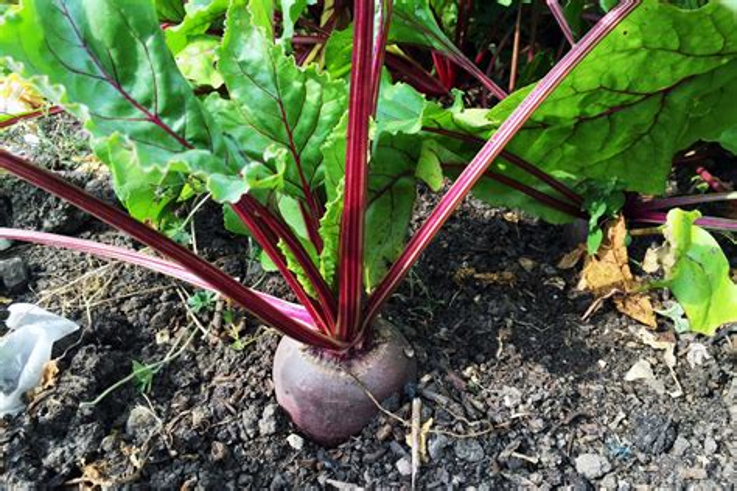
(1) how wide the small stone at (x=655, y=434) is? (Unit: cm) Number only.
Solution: 2.2
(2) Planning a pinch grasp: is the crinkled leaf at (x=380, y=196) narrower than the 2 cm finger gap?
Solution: No
